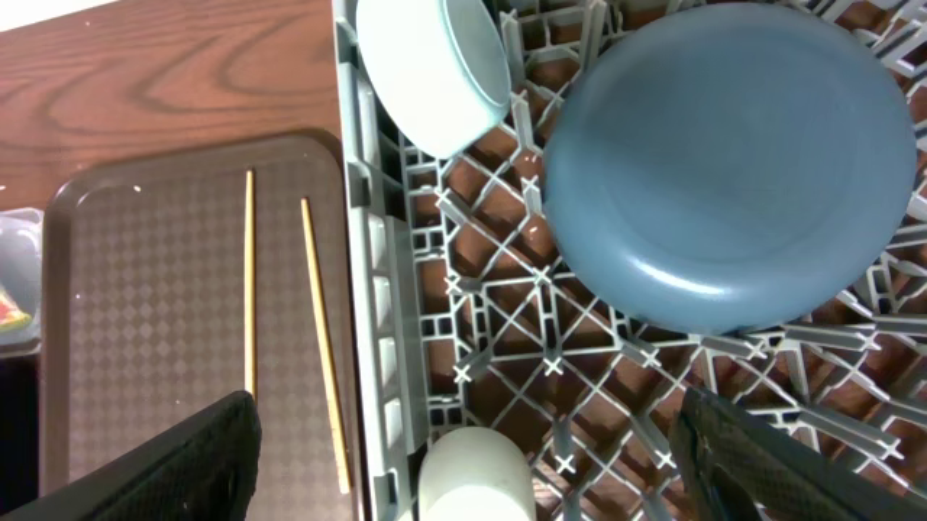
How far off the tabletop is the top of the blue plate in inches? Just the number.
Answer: 4.3
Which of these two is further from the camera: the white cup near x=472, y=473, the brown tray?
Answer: brown tray
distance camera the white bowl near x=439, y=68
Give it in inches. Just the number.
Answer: 10.1
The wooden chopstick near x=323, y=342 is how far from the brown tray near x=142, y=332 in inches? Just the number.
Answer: 7.0
